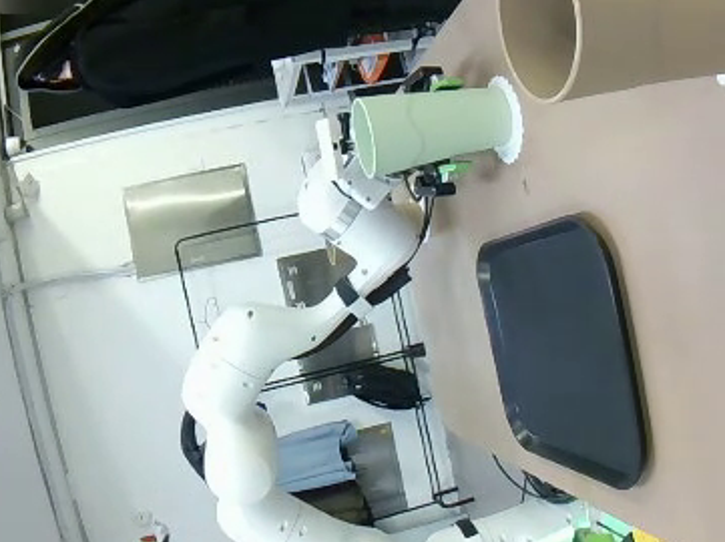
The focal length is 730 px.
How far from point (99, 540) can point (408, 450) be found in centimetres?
209.8

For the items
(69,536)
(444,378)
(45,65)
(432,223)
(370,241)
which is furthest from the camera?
(69,536)

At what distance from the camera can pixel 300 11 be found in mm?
2367

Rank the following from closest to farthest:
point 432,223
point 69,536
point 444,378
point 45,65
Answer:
point 432,223, point 444,378, point 45,65, point 69,536

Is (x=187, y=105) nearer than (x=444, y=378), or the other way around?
(x=444, y=378)

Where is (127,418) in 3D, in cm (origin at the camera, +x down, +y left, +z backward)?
(89.9, 146.6, -428.6)

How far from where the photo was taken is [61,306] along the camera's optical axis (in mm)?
4288

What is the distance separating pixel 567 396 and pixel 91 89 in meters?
2.264

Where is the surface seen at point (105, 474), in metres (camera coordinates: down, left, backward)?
(1.266, 1.635, -4.268)

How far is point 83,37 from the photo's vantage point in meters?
2.352

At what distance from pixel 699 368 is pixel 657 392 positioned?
2.93 inches

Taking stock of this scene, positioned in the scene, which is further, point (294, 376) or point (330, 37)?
point (294, 376)

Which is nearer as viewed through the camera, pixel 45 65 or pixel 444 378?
pixel 444 378

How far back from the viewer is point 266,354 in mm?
979

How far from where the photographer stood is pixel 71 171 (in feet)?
14.225

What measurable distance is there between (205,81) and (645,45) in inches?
98.95

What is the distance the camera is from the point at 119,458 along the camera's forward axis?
427.6cm

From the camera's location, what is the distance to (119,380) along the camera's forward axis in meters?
4.290

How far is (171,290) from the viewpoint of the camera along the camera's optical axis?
4.331 meters

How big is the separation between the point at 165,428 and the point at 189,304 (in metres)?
0.788

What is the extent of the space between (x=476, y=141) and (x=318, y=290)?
3620mm

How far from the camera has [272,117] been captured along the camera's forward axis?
4.411 m

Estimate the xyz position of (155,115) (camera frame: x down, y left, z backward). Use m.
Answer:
(-1.003, 1.302, -4.416)
